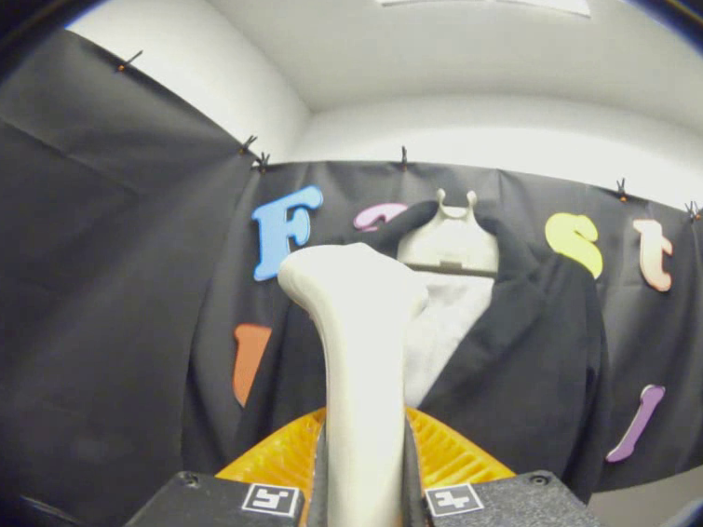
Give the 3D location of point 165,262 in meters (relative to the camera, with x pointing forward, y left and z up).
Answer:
(0.737, 0.533, 0.017)

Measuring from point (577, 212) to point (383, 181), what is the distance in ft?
2.10

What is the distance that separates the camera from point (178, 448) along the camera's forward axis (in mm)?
529

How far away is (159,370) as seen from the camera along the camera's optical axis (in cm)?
60.1

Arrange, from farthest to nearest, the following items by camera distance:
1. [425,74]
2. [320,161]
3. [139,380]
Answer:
[425,74]
[320,161]
[139,380]

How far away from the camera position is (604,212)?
639 millimetres

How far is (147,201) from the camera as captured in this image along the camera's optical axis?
0.71 meters

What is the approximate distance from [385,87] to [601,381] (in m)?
2.17

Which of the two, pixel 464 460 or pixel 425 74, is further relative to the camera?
pixel 425 74

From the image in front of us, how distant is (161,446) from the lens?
1.599 feet

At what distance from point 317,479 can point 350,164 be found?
1112 millimetres

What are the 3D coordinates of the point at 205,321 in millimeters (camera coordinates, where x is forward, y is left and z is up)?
(763, 417, -179)

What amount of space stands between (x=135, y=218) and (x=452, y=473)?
902 mm

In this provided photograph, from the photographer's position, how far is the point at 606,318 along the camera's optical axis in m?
0.54

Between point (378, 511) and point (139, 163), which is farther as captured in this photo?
point (139, 163)

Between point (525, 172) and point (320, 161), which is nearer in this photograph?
point (525, 172)

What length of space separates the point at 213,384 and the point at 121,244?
0.49m

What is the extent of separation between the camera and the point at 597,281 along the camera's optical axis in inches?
22.93

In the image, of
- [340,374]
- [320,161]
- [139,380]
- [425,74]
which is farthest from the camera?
[425,74]

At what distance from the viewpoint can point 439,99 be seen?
1.55m

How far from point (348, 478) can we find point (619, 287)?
2.789 ft

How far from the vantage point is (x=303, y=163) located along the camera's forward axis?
1.13 m

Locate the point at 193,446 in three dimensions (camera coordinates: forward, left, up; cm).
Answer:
(55.6, 43.3, -53.2)
